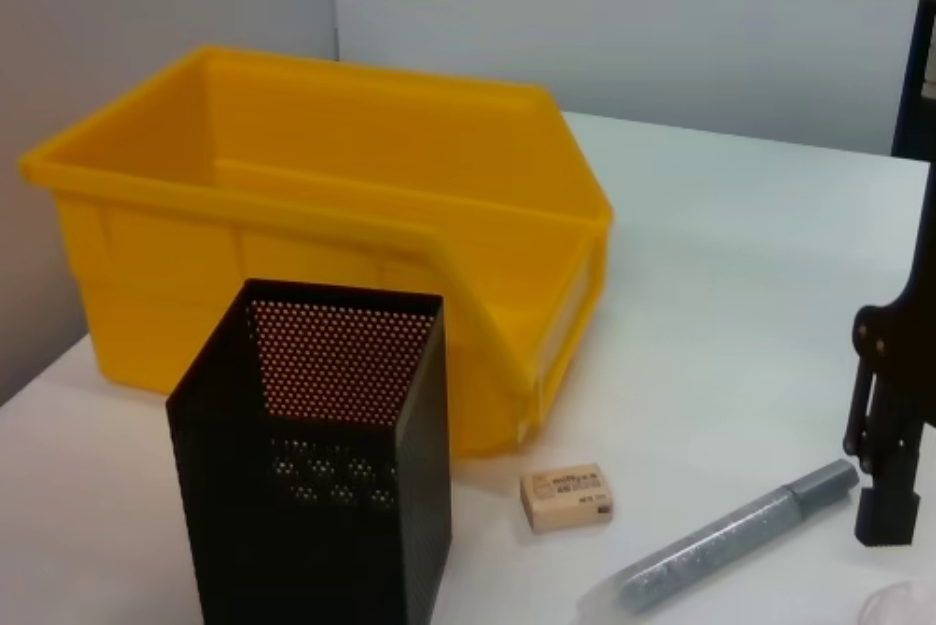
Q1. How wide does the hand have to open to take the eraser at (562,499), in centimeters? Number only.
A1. 2.2

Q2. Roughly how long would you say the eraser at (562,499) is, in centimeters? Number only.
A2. 3.4

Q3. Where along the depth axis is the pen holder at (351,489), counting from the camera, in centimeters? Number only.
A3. 33.5

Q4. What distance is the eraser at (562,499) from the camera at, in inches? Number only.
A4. 17.1

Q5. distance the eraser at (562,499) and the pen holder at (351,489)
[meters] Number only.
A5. 0.124

